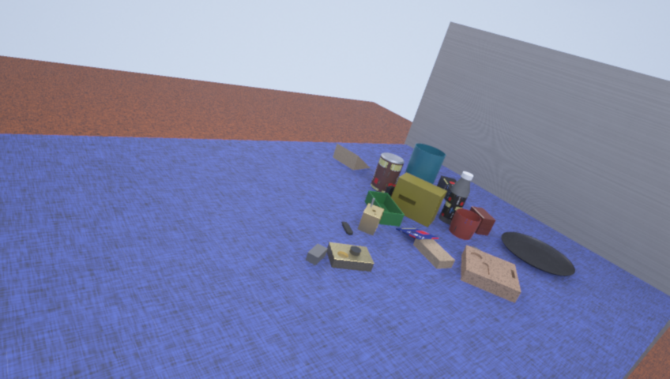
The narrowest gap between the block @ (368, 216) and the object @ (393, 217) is 0.013 m.
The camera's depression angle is 23°.
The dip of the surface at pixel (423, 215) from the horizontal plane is 90°.
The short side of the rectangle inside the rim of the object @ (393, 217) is 0.056 m.
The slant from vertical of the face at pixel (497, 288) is 0°.
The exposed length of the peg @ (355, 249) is 0.009 m.
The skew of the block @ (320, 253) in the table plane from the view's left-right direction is 65°.
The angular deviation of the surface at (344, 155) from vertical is 0°.
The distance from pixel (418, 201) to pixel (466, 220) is 0.135 m.
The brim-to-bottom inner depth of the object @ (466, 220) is 0.058 m.
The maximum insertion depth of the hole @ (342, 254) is 0.006 m.
